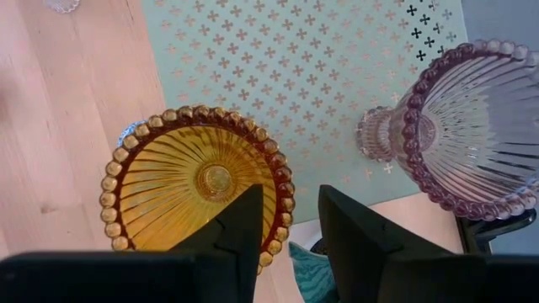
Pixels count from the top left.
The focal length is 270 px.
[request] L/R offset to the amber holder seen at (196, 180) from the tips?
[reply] 1.7 inches to the left.
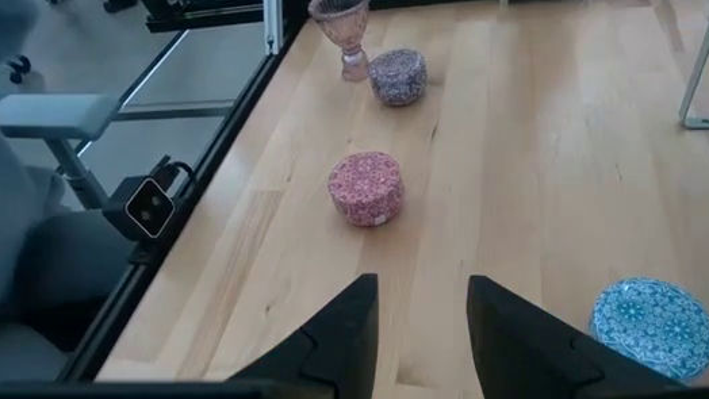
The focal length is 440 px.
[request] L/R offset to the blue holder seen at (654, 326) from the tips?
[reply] 5.5 inches to the right.
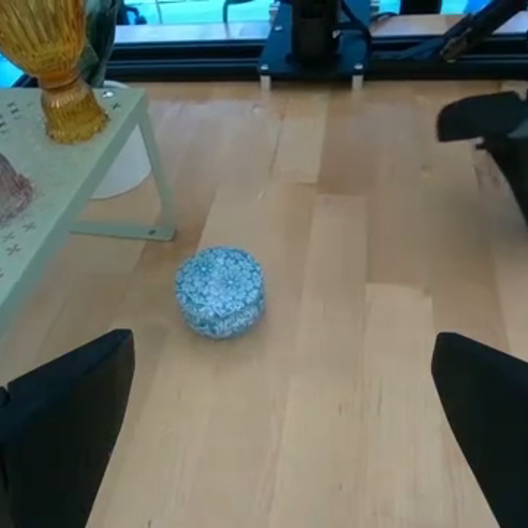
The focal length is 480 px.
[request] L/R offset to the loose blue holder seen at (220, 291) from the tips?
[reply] 0.9 inches to the left.
